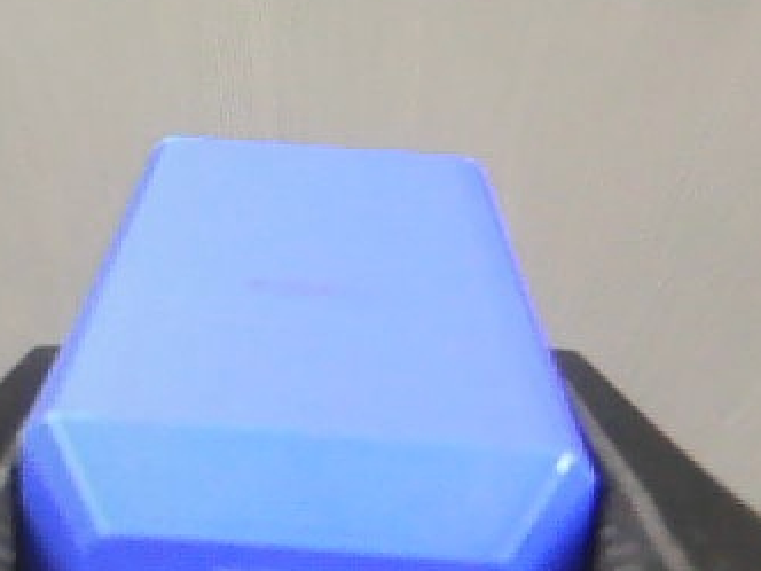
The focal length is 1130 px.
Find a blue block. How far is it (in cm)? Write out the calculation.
Location: (306, 471)
Opposite edges: (24, 437), (578, 437)
Size in pixels = 578 − 24 = 554 px
Physical size ≈ 4.6 cm
Depth = focal length × physical size / size in pixels = 1130 × 4.6 / 554 = 9.4 cm
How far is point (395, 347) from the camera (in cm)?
10.6
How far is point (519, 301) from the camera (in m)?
0.12
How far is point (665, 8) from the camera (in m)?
0.40
